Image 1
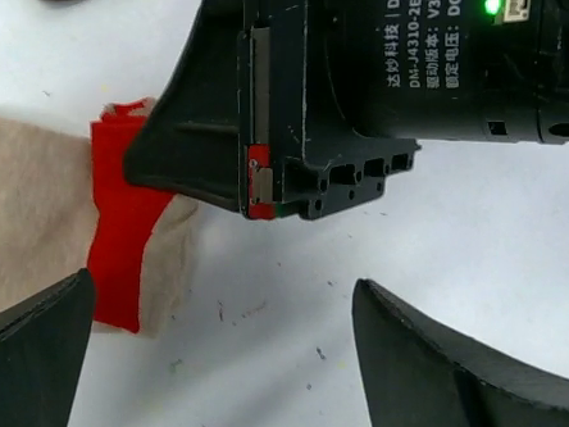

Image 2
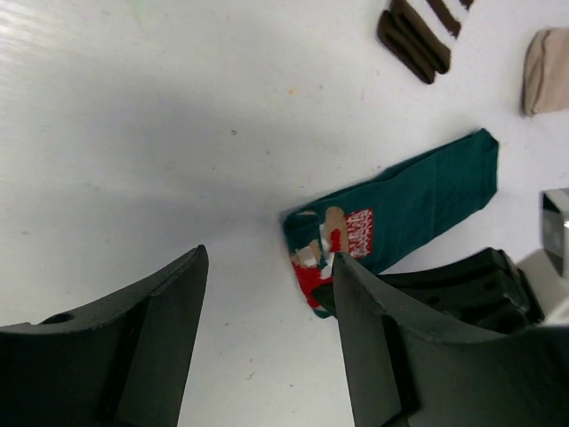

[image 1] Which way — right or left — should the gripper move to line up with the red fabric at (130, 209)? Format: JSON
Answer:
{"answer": "left"}
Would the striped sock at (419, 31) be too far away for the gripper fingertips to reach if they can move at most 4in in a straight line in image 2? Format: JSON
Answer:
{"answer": true}
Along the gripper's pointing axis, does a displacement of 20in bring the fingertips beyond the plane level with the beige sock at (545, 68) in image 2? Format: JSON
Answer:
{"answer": true}
